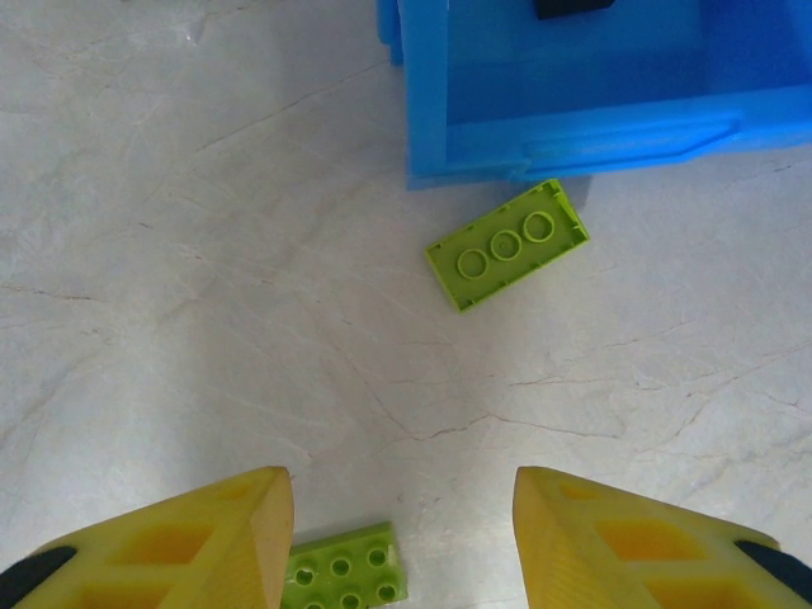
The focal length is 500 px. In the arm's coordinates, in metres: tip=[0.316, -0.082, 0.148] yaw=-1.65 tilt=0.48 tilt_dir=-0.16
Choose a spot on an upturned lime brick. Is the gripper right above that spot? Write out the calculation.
Upturned lime brick: at (508, 244)
Going straight down, the gripper lands at: (389, 391)
Offset right in the picture ≈ 0.051 m
Offset up in the picture ≈ 0.064 m
Picture right, in the arm's axes = (cos(yaw), sin(yaw)) = (cos(-1.65), sin(-1.65)) = (-0.079, -0.997)
Picture up, in the arm's axes = (-sin(yaw), cos(yaw)) = (0.997, -0.079)
Move = offset right × picture right + offset up × picture up = 0.051 × (-0.079, -0.997) + 0.064 × (0.997, -0.079) = (0.060, -0.056) m
New position = tip + move = (0.316, -0.082) + (0.060, -0.056) = (0.376, -0.138) m
Distance to move = √(0.060² + (-0.056)²) = 0.082 m
Lined up (within 0.02 m)? 0.082 ≥ 0.02, so no
